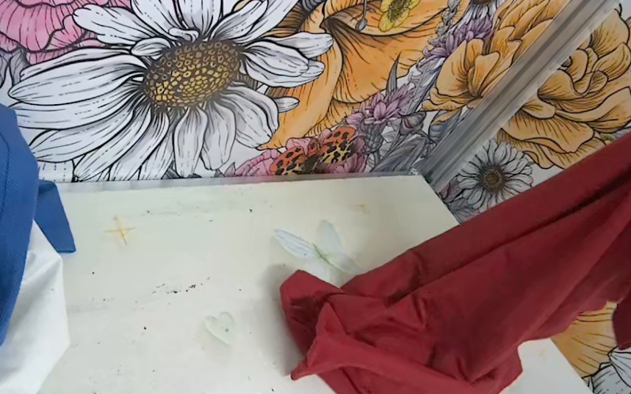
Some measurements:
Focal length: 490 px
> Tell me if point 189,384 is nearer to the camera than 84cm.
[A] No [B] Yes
B
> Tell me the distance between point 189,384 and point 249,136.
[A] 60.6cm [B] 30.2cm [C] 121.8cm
B
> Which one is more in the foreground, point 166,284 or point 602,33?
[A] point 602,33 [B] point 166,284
B
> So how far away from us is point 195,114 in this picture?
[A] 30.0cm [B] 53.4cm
B
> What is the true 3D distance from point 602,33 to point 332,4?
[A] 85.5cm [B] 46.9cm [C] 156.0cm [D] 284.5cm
B
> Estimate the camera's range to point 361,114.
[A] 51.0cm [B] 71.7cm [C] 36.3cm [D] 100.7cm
B
